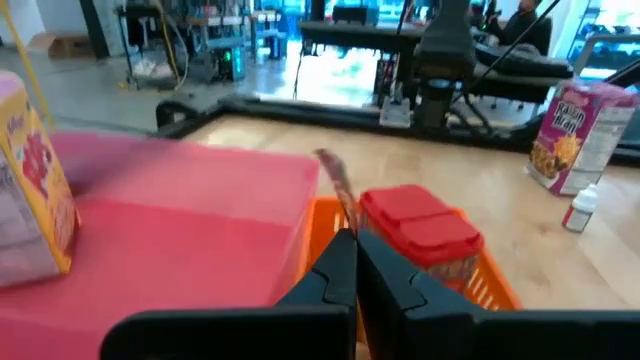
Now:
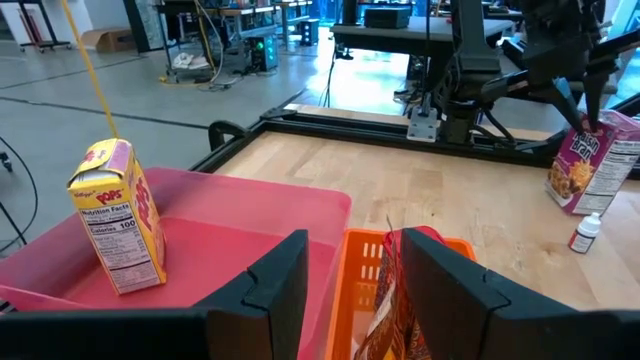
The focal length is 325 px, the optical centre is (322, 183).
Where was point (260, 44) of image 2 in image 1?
[227, 54]
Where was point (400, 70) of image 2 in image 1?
[367, 86]
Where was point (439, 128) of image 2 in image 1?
[413, 114]
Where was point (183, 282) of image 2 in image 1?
[96, 271]
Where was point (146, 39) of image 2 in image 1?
[105, 45]
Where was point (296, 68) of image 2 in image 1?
[264, 80]
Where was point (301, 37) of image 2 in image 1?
[270, 51]
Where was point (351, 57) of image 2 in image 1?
[319, 56]
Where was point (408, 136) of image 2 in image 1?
[381, 120]
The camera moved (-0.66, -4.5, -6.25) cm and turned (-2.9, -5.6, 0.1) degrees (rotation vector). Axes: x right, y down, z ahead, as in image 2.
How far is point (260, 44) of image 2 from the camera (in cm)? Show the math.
Match in image 1: (227, 54)
Lens distortion: small
With the camera's turn undone = (227, 54) rotated by (2.9, 5.6, -0.1) degrees = (259, 38)
Disparity in y = 38 - 44 = -6 px, too small to triangulate
Estimated depth ~ 448.2 cm
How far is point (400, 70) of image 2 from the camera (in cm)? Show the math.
Match in image 1: (367, 86)
Lens distortion: small
With the camera's turn undone = (367, 86) rotated by (2.9, 5.6, -0.1) degrees = (401, 66)
Disparity in y = 66 - 70 = -4 px, too small to triangulate
Estimated depth ~ 455.2 cm
